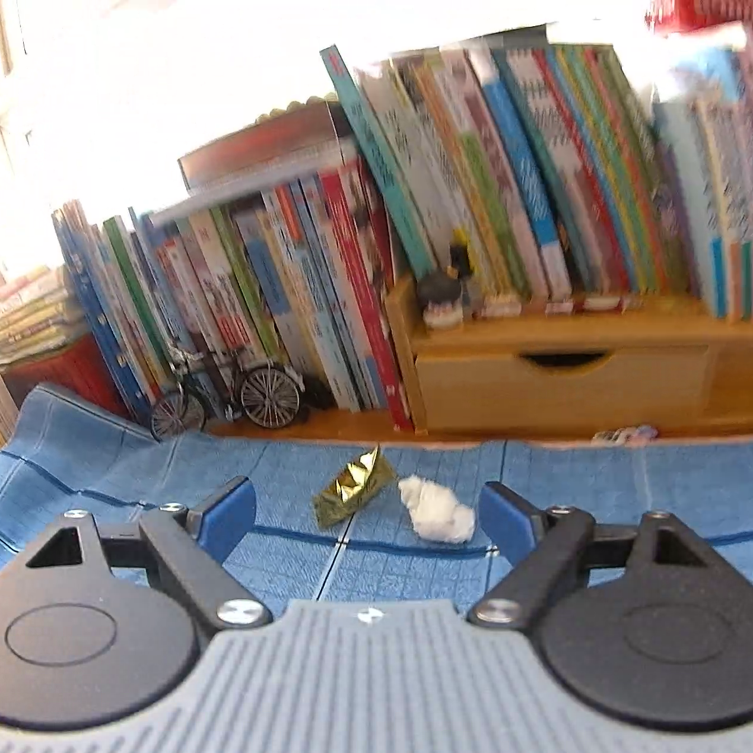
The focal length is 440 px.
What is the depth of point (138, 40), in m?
0.429
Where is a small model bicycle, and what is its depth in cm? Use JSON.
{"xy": [265, 389], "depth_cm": 44.1}
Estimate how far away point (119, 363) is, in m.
0.446
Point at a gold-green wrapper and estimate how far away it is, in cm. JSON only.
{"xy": [368, 472], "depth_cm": 32.2}
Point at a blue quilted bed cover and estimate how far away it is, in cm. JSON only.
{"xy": [71, 470], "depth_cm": 43.6}
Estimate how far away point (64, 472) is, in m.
0.432
